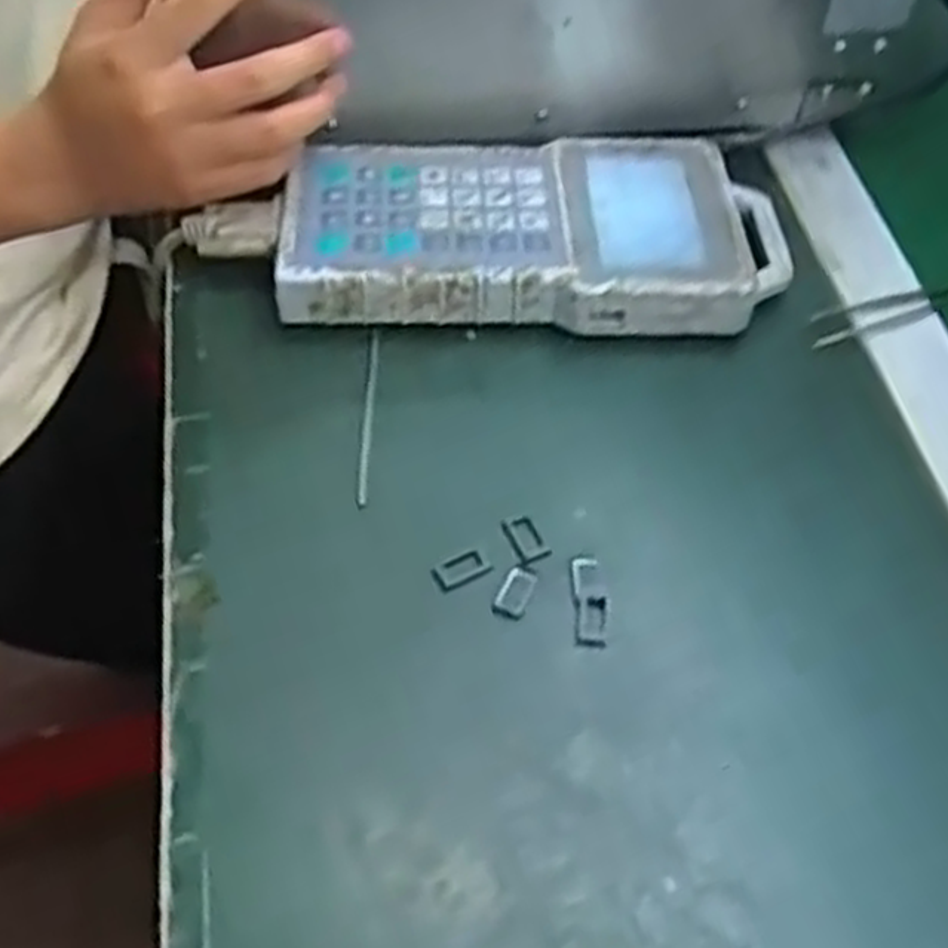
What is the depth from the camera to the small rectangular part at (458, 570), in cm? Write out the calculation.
Opposite edges: (436, 582), (484, 556)
True size parallel to the image plane ≈ 2.0 cm
Apparent size = √((484 − 436)² + (582 − 556)²) = 55 px
Focal length ≈ 1190 px
Distance from the camera = focal length × true size / apparent size = 1190 × 2.0 / 55 = 43.3 cm
